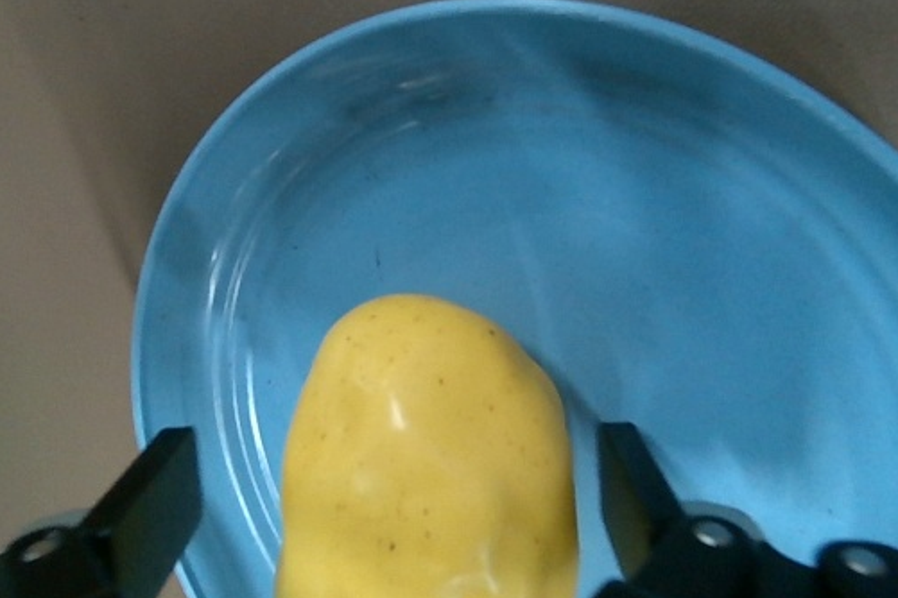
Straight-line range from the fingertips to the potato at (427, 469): 5 cm.
